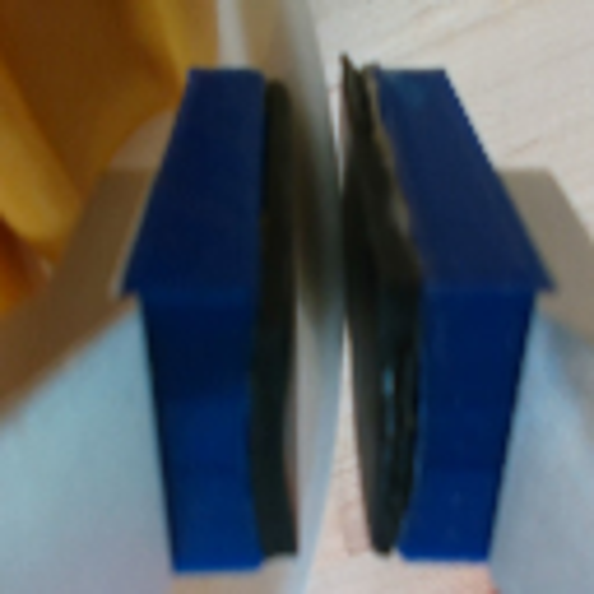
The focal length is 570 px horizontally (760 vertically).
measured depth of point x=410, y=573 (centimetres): 18.8
